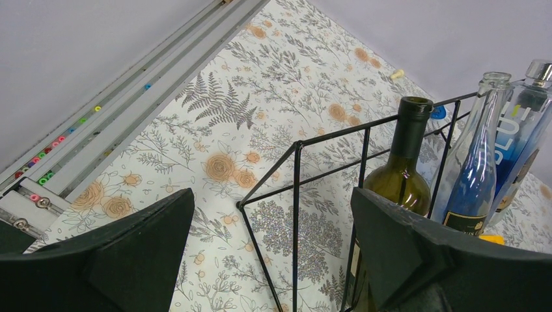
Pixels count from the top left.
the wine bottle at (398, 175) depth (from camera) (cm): 29.2
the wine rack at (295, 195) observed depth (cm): 24.3
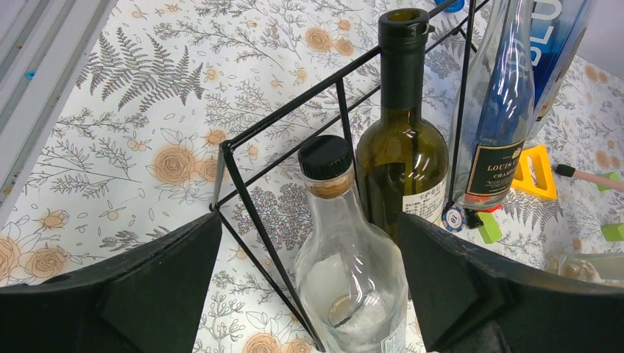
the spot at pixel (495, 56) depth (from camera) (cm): 31.0
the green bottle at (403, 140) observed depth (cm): 23.2
